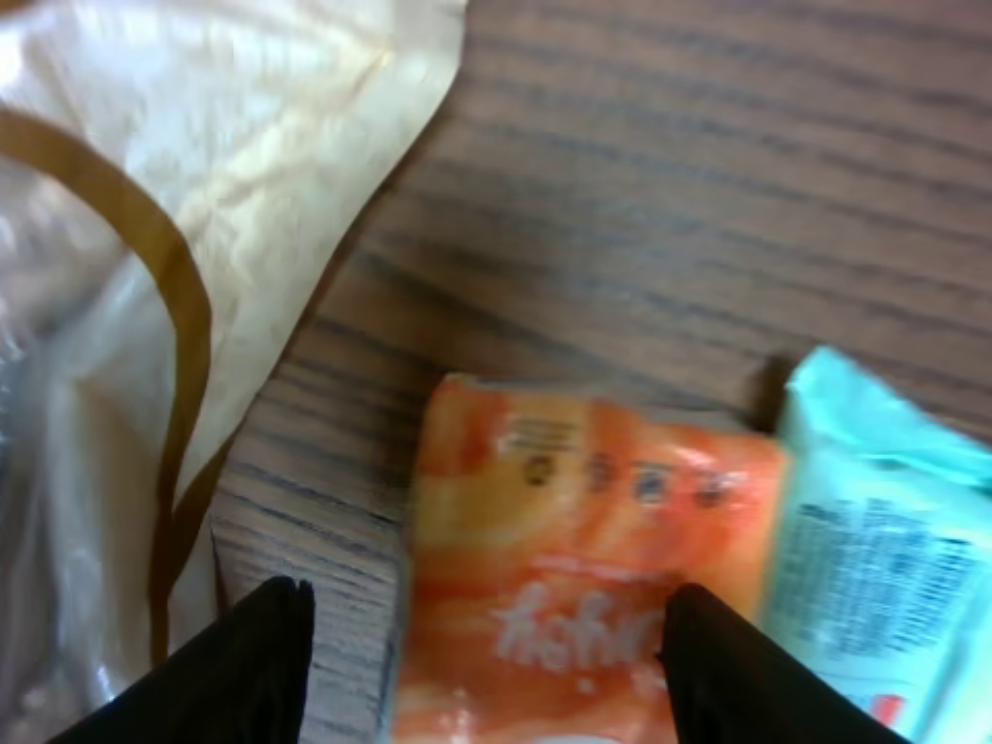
<question>In the camera on the hand, the orange packet at (592,507) is how much up or down from the gripper center line? (in cm)</question>
<answer>up 1.5</answer>
<question>What's the sideways correction so the jaws line up with the orange packet at (592,507)? (in cm)</question>
<answer>right 1.4</answer>
<question>Based on this wrist cam shot, is the teal packet at (964,602) left of where the TCP is now?</question>
<answer>no</answer>
<question>If we only count the gripper's forward direction, how far is the orange packet at (592,507) from the fingertips? (in cm)</question>
<answer>0.6</answer>
